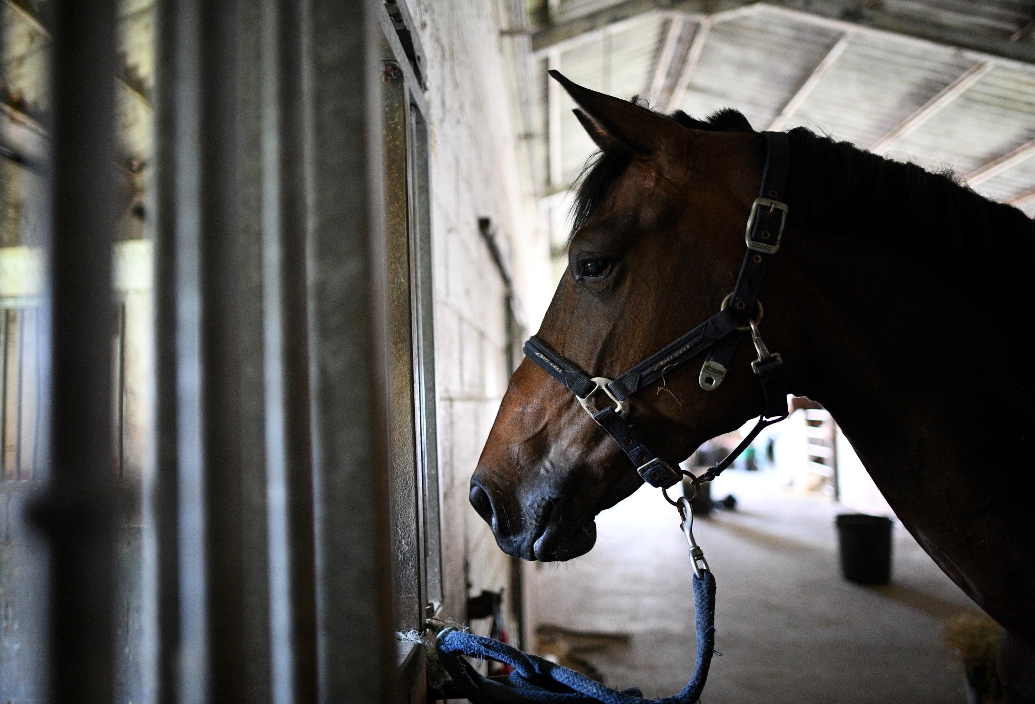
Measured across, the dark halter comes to 0.3 m.
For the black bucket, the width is 0.4 m.
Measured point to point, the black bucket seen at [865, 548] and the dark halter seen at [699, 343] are 3.1 m apart.
